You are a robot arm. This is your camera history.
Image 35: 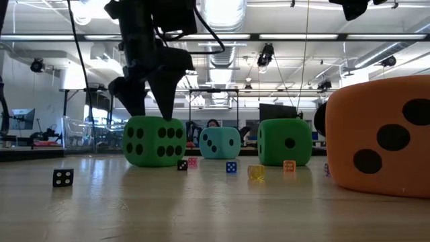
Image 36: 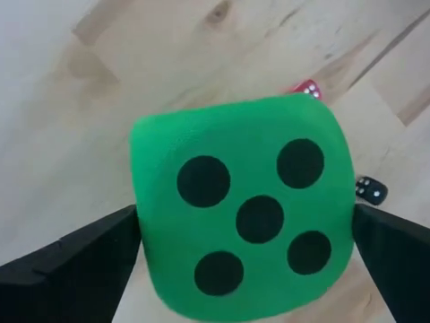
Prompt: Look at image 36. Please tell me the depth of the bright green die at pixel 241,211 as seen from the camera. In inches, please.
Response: 3.7 in

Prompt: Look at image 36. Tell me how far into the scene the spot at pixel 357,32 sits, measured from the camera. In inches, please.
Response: 6.6 in

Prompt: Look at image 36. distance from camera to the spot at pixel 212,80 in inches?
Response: 6.6 in

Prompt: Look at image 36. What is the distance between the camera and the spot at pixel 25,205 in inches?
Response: 6.8 in

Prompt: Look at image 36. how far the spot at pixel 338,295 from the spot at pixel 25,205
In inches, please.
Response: 8.2 in

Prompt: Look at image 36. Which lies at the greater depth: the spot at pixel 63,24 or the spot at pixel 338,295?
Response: the spot at pixel 338,295

